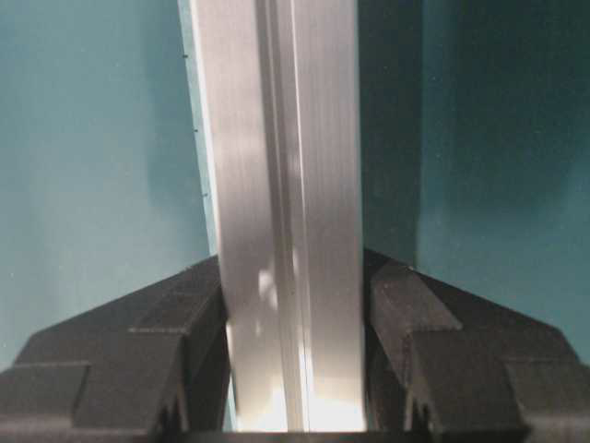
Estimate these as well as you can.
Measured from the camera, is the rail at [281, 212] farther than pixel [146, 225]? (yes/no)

no

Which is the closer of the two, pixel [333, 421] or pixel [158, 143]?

It looks like pixel [333, 421] is nearer.

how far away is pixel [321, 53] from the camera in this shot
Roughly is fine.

Around 4 inches.

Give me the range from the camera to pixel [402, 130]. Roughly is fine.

7 inches or so.

